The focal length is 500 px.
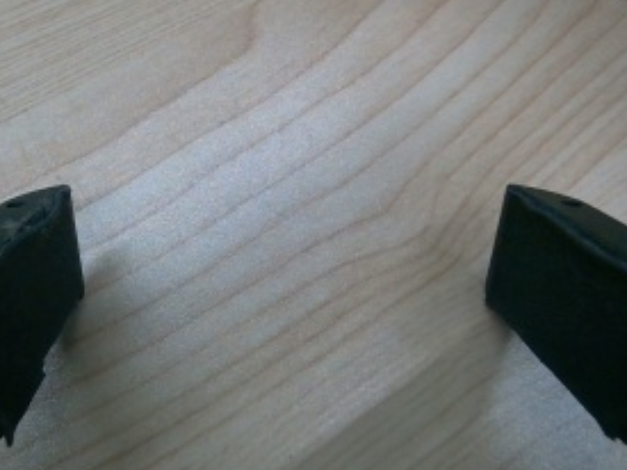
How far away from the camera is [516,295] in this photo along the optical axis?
8.7cm

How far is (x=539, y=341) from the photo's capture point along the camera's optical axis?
0.269 ft

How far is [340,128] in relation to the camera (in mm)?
116

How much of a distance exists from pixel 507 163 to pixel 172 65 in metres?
0.082

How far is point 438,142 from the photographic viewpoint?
11.8 centimetres

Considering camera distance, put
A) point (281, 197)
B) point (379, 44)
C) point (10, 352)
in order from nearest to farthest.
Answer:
1. point (10, 352)
2. point (281, 197)
3. point (379, 44)

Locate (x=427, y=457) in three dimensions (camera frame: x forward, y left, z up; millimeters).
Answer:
(91, -20, -39)

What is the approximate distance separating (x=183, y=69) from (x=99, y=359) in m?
0.071

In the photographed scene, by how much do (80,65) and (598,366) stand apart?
120 millimetres

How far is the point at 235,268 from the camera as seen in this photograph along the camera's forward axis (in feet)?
0.328

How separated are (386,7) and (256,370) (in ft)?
0.327

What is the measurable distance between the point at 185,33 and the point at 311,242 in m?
0.065

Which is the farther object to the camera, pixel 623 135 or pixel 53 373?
pixel 623 135

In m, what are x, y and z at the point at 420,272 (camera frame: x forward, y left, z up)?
(0.105, -0.021, -0.008)

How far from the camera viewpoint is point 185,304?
9.5 centimetres

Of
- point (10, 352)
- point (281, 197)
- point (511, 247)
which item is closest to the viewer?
point (10, 352)

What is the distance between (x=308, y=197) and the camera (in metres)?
0.108

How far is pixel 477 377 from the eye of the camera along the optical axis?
3.85 inches

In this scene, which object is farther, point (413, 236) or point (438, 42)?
point (438, 42)

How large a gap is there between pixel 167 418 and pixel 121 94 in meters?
0.074

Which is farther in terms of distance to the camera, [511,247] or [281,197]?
[281,197]

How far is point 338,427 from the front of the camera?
9.1 centimetres

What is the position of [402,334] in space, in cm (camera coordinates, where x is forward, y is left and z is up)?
(9.9, -1.7, -1.9)
